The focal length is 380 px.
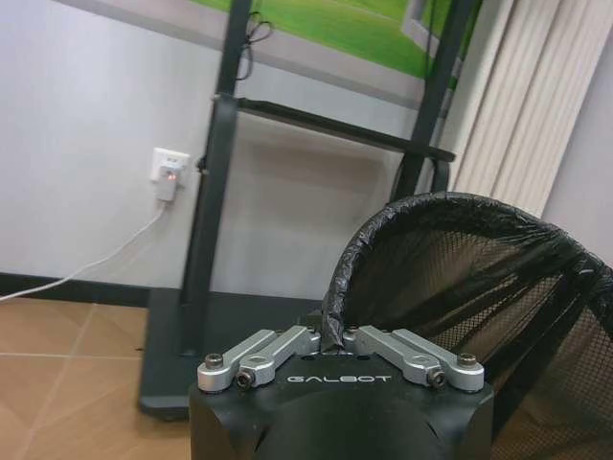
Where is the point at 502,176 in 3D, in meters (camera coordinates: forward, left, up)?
(1.067, -0.552, 0.170)

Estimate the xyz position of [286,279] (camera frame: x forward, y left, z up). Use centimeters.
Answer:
(113.9, 6.4, -12.9)

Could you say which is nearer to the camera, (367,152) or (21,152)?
(21,152)

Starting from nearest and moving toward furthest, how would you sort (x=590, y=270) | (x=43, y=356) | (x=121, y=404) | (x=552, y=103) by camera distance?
1. (x=590, y=270)
2. (x=121, y=404)
3. (x=43, y=356)
4. (x=552, y=103)

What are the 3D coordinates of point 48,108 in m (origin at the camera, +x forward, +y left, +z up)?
(0.842, 0.586, 0.288)

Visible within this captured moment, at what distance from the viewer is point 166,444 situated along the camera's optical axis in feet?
2.109

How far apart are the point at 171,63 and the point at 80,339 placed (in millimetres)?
670

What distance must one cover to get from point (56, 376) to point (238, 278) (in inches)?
19.29

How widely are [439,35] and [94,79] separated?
2.918 ft

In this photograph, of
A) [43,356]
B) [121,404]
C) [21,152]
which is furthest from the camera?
[21,152]

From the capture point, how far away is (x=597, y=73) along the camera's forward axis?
107.5 cm

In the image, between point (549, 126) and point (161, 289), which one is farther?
point (549, 126)

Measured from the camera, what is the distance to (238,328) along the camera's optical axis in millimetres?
891

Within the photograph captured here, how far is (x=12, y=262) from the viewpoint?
0.918 meters

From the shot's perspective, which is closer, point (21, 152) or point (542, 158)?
point (21, 152)

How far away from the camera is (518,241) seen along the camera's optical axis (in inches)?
10.53

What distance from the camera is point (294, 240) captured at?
1.108 m

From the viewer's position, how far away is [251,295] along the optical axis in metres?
1.071

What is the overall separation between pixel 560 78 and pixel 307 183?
0.748m

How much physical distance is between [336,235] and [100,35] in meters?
0.771

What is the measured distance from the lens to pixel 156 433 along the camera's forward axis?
658mm

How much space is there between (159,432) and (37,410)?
20.8cm

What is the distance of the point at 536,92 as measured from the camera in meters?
1.014
